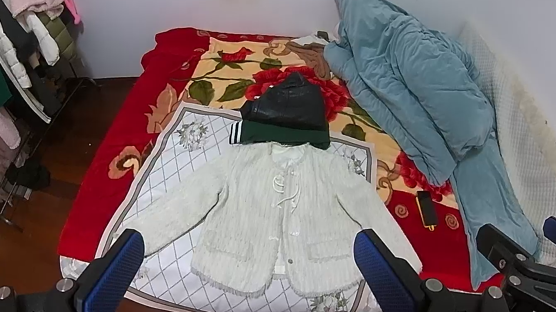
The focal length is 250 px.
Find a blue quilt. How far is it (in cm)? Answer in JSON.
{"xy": [412, 77], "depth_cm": 86.5}
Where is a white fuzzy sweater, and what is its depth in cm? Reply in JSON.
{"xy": [306, 207], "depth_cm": 83.5}
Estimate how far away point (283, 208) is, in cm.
83.3
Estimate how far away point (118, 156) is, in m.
0.95
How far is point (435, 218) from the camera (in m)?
0.78
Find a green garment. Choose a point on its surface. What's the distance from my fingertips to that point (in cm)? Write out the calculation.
Where the fingertips would meet: at (245, 224), depth ≈ 13.1 cm
Green garment: at (246, 132), depth ≈ 96.4 cm
Ahead = object depth − fingertip depth = 96.4 − 13.1 = 83.3 cm
Right of the fingertips ≈ 0.3 cm
Down from the fingertips ≈ -13.6 cm
Distance = √(ahead² + right² + down²) = √(83.3² + 0.3² + (-13.6)²) = 84.4 cm
